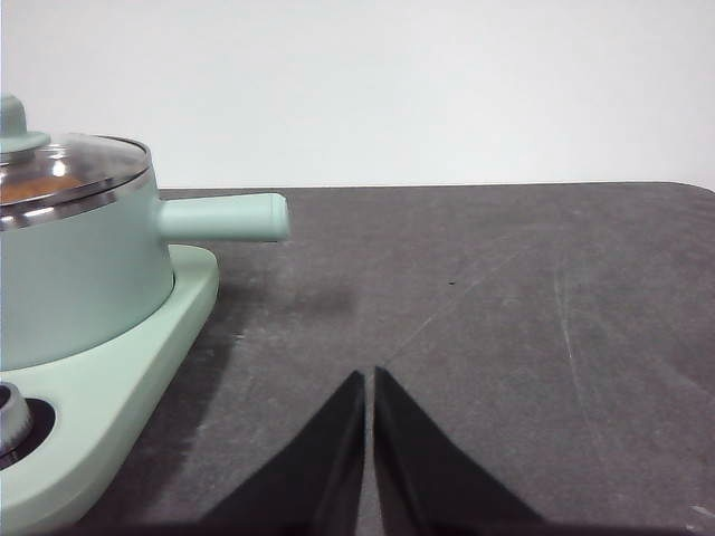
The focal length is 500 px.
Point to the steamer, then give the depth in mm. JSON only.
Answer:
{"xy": [78, 280], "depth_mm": 276}

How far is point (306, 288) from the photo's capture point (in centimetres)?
46.3

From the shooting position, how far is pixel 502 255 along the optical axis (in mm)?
518

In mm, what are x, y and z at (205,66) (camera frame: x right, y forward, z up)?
(-213, 669, 265)

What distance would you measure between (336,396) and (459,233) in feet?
1.57

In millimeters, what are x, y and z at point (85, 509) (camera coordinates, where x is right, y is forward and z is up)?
(-129, 231, -112)

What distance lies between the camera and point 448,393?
334mm

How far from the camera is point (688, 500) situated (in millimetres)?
258

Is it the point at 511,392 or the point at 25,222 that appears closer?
the point at 25,222

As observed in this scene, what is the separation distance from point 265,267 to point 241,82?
307 mm

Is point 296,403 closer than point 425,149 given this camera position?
Yes

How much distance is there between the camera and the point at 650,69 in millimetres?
655

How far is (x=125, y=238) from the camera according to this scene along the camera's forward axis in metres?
0.29

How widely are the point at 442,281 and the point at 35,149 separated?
1.073ft

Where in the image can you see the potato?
(39, 188)

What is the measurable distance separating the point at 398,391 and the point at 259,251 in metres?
0.45

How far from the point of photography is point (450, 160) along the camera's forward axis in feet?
2.34

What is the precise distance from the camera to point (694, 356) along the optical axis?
1.190 ft

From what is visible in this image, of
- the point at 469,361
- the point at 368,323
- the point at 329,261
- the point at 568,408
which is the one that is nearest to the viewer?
the point at 568,408
